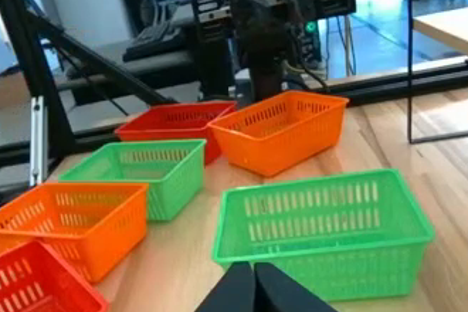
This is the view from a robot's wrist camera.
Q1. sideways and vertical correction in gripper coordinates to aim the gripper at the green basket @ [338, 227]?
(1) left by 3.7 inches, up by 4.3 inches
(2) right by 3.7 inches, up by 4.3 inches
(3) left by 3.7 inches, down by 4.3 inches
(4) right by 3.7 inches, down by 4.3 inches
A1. 4

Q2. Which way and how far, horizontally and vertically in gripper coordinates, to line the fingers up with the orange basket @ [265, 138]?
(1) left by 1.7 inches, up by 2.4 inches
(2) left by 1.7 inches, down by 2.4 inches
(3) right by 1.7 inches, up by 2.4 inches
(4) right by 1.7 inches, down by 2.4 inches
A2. 4

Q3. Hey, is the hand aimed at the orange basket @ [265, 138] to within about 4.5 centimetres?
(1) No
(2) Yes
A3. 1

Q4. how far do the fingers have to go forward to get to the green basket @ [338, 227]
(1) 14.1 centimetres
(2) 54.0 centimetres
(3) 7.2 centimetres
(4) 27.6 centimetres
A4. 4

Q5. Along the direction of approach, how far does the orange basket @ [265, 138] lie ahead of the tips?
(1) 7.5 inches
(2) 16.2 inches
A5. 2

